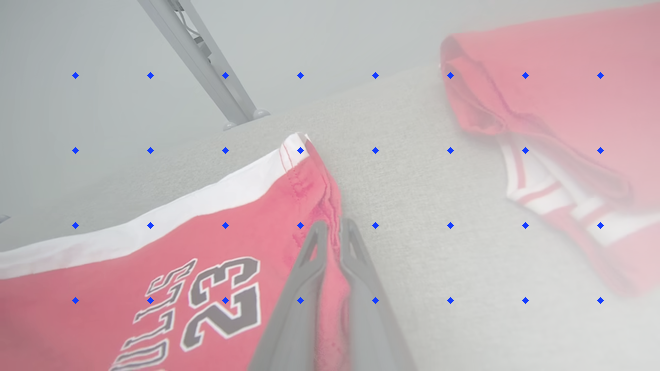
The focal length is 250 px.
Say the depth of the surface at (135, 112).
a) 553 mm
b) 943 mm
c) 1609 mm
a)
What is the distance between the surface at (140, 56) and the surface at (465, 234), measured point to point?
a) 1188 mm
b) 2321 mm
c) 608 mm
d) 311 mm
c)
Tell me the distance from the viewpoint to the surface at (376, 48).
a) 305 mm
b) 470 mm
b)
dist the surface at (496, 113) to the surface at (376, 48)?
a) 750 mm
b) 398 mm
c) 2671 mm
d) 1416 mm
b)
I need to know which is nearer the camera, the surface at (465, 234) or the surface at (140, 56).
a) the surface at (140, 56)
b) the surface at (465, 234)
b)
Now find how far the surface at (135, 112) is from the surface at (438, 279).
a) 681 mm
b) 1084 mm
a)
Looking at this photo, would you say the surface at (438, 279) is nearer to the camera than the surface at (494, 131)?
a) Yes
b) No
a)
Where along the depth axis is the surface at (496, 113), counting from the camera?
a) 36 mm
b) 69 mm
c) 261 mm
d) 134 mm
d)
